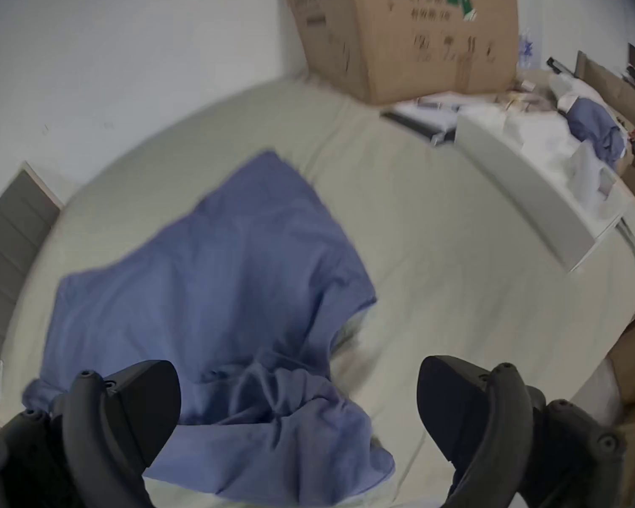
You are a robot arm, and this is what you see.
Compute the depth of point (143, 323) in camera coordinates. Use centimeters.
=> 25.3
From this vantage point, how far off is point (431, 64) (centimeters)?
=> 40.3
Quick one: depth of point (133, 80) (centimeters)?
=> 61.0
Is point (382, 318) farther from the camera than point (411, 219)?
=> No
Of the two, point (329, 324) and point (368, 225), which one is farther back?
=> point (368, 225)
